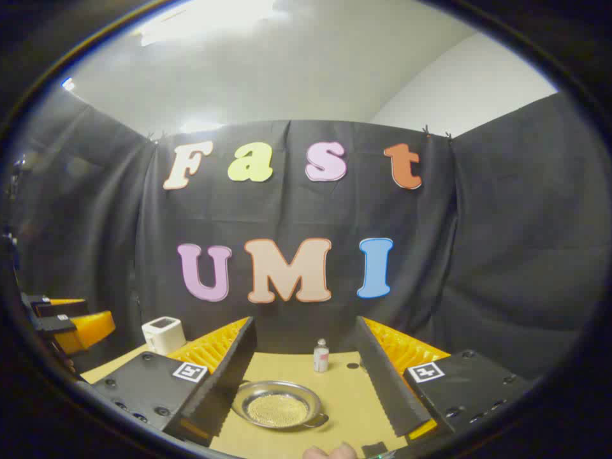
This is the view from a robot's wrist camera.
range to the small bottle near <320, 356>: 65.6 cm.
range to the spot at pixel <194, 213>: 85.5 cm.
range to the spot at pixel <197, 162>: 89.3 cm.
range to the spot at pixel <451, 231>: 90.2 cm.
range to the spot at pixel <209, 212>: 86.1 cm.
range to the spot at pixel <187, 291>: 80.3 cm.
